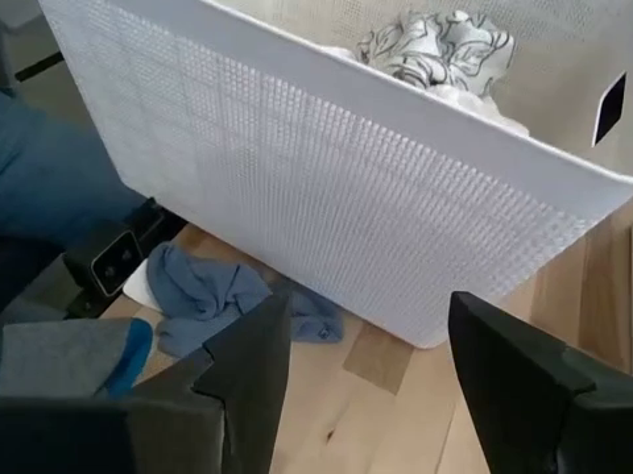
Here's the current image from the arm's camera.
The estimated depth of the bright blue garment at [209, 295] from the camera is 33cm.
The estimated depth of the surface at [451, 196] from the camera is 21cm.
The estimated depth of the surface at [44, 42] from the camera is 203cm.
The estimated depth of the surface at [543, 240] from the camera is 20cm.
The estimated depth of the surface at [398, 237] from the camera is 25cm.
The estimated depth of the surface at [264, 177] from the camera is 27cm.
